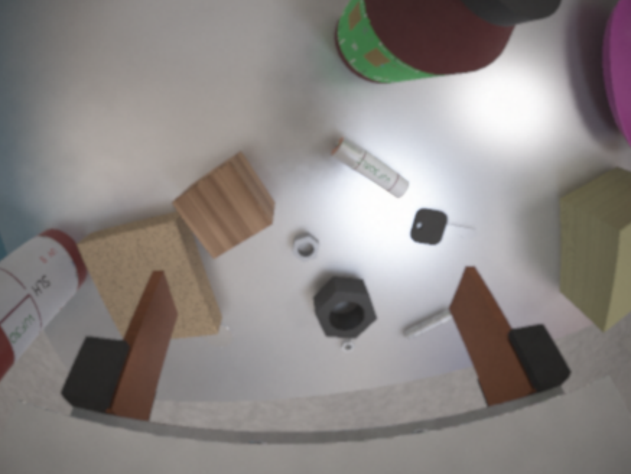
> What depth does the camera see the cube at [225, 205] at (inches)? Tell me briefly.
Seen from the camera, the cube at [225, 205] lies at a depth of 6.3 in.
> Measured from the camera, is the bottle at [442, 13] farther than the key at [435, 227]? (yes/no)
no
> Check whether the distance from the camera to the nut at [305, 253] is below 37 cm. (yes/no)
yes
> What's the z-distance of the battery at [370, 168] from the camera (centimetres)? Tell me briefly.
The depth of the battery at [370, 168] is 18.3 cm.
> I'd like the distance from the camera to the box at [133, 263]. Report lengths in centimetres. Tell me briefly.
The box at [133, 263] lies at roughly 18.8 cm from the camera.
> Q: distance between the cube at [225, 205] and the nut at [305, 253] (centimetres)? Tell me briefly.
Taking depth into account, the cube at [225, 205] and the nut at [305, 253] are 7.1 cm apart.
